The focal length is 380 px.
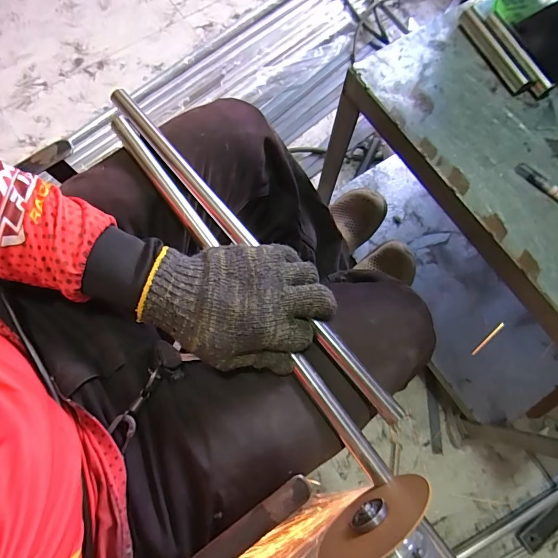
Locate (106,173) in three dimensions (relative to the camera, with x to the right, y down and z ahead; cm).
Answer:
(-18.0, -11.1, 39.6)

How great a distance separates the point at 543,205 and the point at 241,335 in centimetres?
38.6

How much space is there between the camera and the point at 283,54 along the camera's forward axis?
1.11 metres

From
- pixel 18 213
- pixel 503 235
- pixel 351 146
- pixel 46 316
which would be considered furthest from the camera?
pixel 351 146

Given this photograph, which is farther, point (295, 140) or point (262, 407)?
point (295, 140)

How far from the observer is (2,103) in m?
1.06

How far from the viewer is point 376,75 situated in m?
0.48

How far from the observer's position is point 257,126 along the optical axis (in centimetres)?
42.9

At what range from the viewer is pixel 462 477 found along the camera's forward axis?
865mm

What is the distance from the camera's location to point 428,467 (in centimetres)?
86.8

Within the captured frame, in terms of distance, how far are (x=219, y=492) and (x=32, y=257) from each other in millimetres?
241

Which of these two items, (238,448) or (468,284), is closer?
(238,448)

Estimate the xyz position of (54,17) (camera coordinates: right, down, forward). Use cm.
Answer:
(-68.0, -79.4, 115.1)

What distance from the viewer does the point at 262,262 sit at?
32.7 cm

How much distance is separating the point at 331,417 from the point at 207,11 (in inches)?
50.09

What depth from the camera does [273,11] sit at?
1150 mm

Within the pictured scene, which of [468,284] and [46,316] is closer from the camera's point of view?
[46,316]

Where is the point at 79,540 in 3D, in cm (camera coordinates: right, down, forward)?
(-14.8, 19.3, 28.1)

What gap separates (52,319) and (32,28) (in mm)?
1263

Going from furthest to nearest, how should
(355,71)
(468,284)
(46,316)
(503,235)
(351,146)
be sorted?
(351,146)
(468,284)
(355,71)
(503,235)
(46,316)

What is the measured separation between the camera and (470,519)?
83.9 cm

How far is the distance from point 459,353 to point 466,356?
0.047 feet

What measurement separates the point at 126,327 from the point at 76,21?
1225 millimetres
